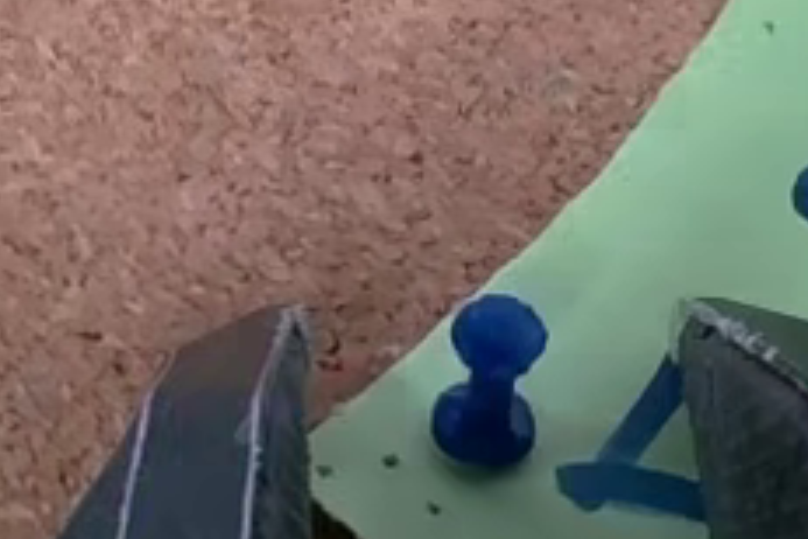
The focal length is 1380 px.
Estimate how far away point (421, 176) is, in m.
0.119
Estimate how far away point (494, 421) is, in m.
0.100
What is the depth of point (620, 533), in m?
0.097
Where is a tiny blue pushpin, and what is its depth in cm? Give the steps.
Position in the image: (484, 428)
Edges: (477, 467), (501, 294)
Size in the image = sqrt((501 - 477)^2 + (467 - 294)^2) = 175 px
True size ≈ 1.3 cm
Depth = focal length * true size / size in the image = 1380 * 1.3 / 175 = 10.3 cm
